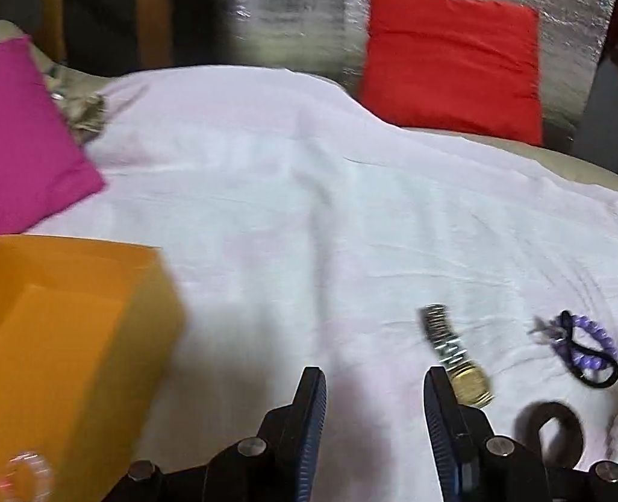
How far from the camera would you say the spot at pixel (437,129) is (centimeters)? 65.7
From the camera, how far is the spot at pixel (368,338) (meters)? 0.233
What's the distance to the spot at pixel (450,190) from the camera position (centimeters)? 38.9
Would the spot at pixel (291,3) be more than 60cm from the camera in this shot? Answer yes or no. yes
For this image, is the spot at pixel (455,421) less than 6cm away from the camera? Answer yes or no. no
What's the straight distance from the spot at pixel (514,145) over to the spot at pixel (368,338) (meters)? 0.555
